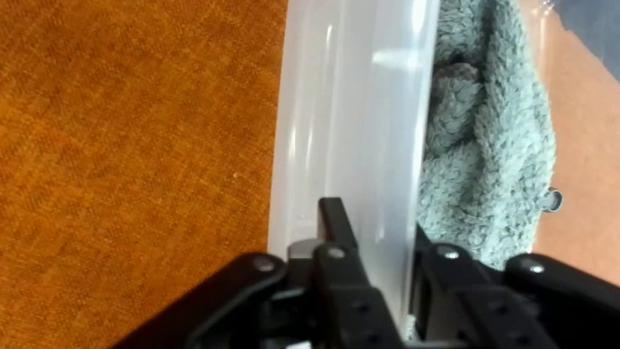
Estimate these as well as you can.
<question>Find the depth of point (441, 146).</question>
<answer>approx. 23.9 centimeters</answer>
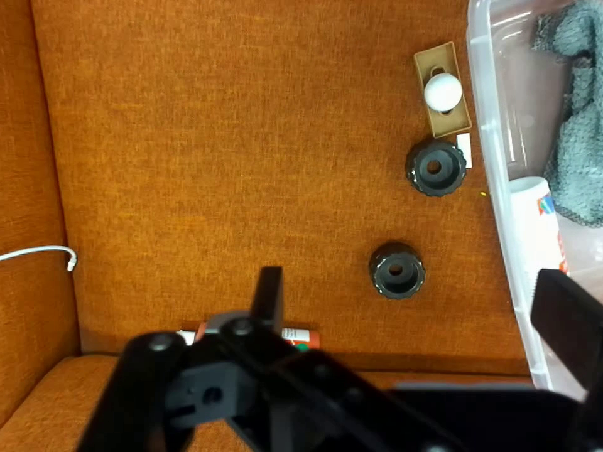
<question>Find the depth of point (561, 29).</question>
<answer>approx. 42.3 centimeters</answer>
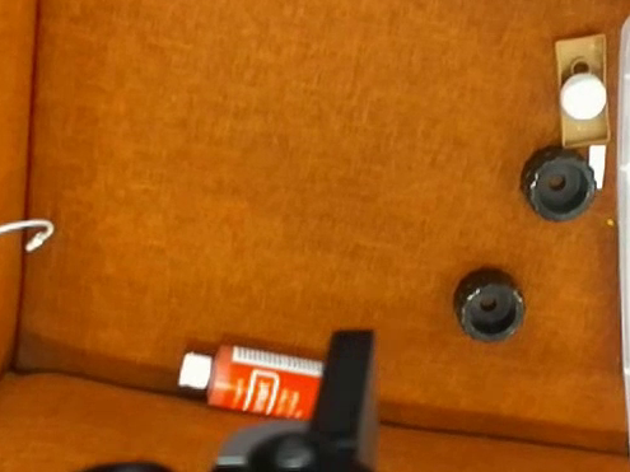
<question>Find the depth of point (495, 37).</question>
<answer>approx. 74.4 centimeters</answer>
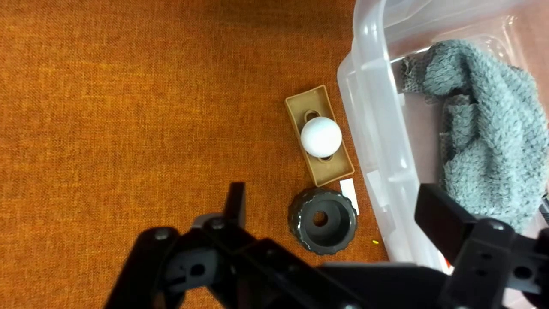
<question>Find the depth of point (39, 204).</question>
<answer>approx. 27.5 centimeters</answer>
